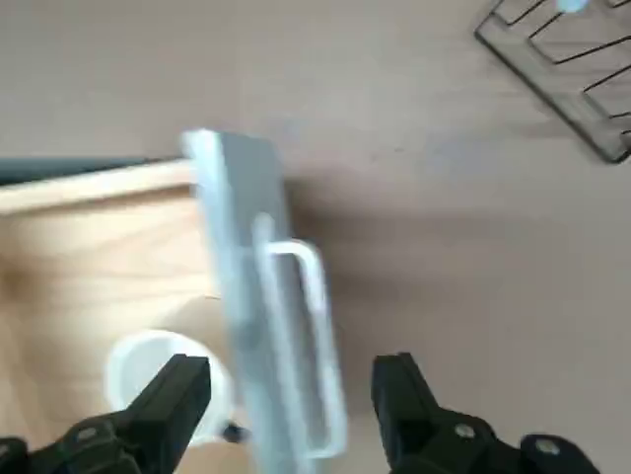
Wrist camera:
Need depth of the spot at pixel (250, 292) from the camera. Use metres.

0.224

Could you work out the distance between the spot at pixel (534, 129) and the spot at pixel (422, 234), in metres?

0.179

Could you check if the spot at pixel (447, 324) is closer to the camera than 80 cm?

yes

